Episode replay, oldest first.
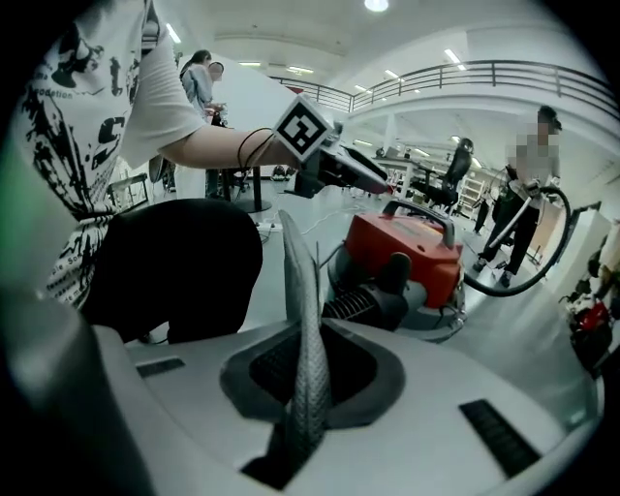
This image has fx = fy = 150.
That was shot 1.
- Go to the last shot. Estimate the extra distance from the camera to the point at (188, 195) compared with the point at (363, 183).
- by 731 millimeters
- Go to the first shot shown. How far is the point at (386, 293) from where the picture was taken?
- The camera is 118 millimeters from the point at (386, 293).
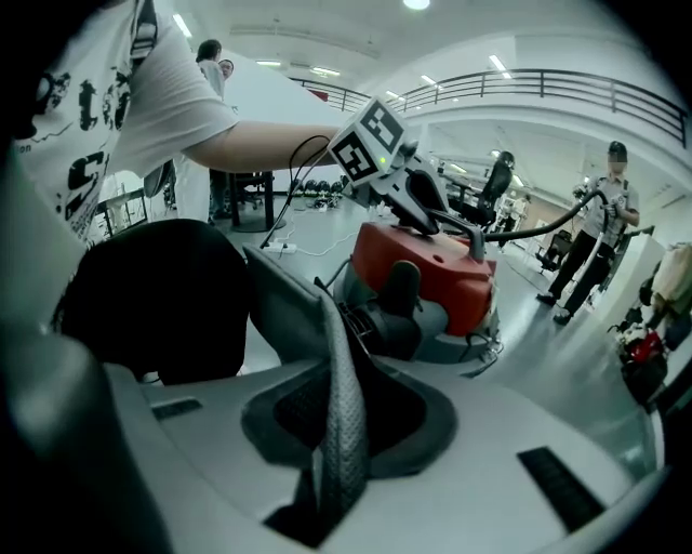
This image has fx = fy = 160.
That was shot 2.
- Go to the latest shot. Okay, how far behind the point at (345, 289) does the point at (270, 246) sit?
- Estimated 782 millimeters.
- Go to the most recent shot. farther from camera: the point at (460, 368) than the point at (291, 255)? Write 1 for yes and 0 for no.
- 0
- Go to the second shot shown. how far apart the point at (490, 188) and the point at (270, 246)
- Roughly 2162 millimeters in a straight line.
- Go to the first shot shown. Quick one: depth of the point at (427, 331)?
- It's about 177 millimeters away.
